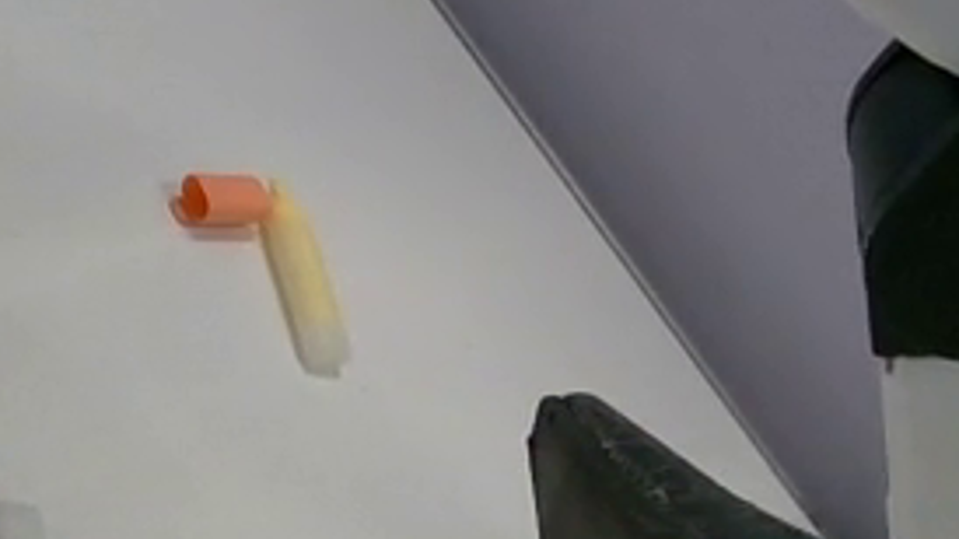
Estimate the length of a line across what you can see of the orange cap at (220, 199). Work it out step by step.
Actual span ≈ 4.6 cm
Edges: (173, 199), (271, 199)
Span in the image = 271 − 173 = 98 px
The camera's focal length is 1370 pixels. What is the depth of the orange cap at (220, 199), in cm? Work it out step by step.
Distance from the camera = focal length × actual span / span in the image = 1370 × 4.6 / 98 = 64.3 cm
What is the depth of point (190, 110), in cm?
65.9
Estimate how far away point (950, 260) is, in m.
0.359
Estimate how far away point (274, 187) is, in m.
0.642
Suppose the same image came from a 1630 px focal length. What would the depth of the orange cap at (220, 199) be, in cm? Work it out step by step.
Distance from the camera = focal length × actual span / span in the image = 1630 × 4.6 / 98 = 76.5 cm
